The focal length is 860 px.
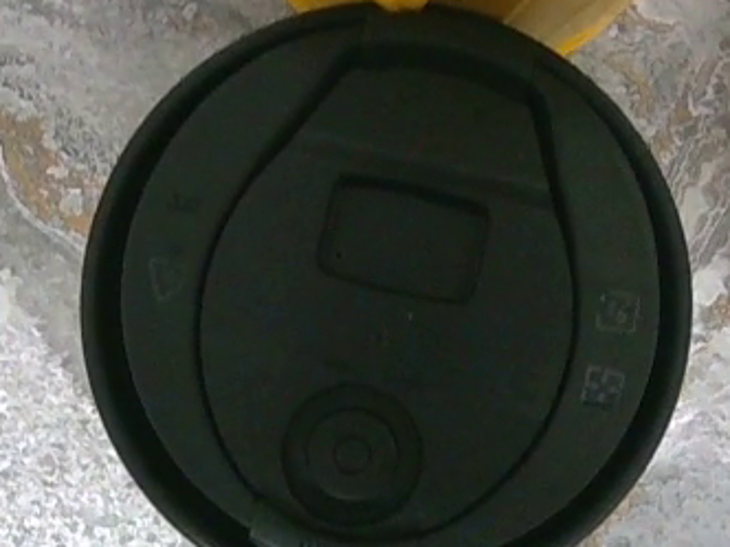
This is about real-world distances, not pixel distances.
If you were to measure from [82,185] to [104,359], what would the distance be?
69 millimetres

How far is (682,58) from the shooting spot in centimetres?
18.7

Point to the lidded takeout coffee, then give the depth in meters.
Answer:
(388,302), 0.112 meters

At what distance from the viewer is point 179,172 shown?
113mm

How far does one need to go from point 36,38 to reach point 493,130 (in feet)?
0.361

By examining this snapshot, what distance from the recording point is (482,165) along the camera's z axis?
0.367 ft

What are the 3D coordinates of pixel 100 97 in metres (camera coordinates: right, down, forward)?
(-0.055, -0.036, 0.178)

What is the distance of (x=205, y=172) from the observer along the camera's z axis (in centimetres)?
11.3

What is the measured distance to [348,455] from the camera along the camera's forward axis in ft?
0.366

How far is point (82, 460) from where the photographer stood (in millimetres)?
181

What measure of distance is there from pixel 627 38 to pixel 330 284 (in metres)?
0.109

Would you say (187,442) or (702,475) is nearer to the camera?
(187,442)

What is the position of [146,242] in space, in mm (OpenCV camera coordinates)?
(-29, -4, 113)

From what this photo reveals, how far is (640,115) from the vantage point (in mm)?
187

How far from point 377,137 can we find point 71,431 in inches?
4.20

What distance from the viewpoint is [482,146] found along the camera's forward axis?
0.112 meters

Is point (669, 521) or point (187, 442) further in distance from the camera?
point (669, 521)
